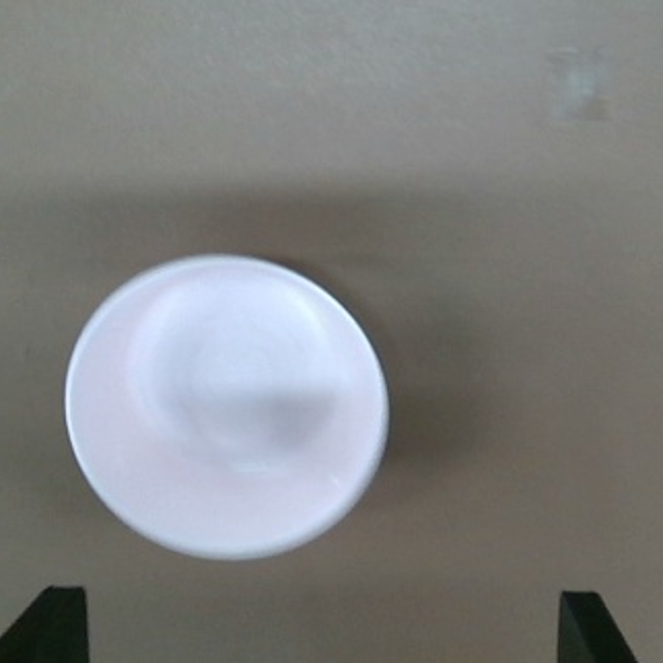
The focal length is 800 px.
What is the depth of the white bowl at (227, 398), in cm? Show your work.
Physical span ≈ 12.6 cm
Edge pixels: (227, 256), (227, 556)
Span in the image = 556 - 256 = 300 px
Distance = focal length * physical span / span in the image = 800 * 12.6 / 300 = 33.6 cm
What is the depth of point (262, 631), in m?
0.37
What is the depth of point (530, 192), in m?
0.33
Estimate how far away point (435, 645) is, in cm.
37.4
